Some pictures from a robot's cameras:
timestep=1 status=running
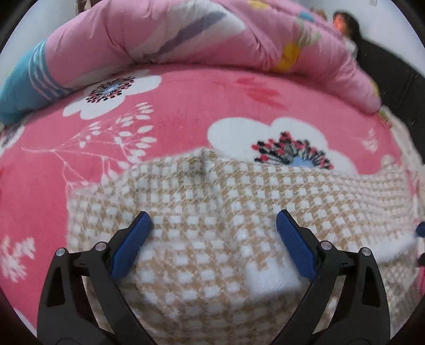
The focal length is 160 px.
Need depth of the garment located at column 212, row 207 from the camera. about 11.7 centimetres
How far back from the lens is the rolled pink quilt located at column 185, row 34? about 29.3 centimetres
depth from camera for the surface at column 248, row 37 about 30.1 centimetres
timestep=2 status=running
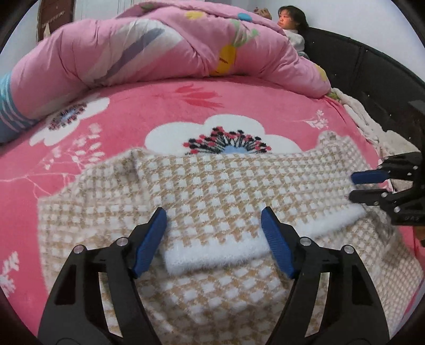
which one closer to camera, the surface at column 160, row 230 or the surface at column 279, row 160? the surface at column 160, row 230
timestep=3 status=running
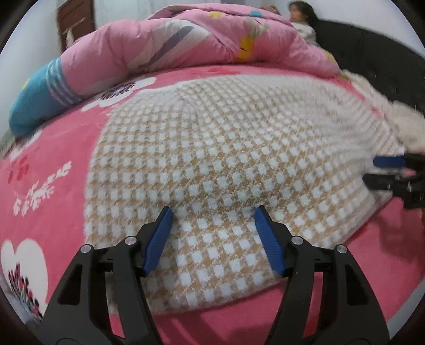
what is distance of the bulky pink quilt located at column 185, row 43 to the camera about 42.5 centimetres
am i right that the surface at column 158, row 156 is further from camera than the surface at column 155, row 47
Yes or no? no
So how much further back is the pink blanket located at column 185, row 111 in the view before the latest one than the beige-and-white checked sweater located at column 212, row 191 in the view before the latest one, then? about 16.2 centimetres
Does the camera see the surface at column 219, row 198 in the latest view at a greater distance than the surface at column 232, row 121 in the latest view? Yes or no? no
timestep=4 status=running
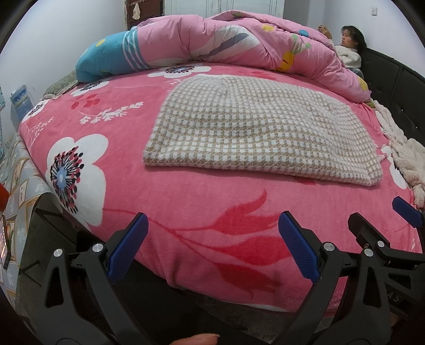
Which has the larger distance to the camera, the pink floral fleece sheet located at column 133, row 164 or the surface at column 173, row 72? the surface at column 173, row 72
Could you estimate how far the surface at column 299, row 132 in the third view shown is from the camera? about 14.0 centimetres
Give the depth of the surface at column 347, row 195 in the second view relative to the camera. about 14.3 centimetres
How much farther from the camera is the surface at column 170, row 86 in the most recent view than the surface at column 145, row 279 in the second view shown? 35.4 centimetres
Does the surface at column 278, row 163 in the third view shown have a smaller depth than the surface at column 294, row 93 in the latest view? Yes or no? yes
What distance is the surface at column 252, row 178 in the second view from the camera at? about 13.9 centimetres
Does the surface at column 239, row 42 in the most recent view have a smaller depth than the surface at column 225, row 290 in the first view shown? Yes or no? no
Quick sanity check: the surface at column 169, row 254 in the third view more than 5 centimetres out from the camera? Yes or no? yes
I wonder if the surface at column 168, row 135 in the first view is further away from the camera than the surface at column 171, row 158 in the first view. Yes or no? yes
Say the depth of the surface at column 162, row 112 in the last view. about 24.8 centimetres
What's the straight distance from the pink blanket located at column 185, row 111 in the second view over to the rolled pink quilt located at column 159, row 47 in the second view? about 23.0 centimetres
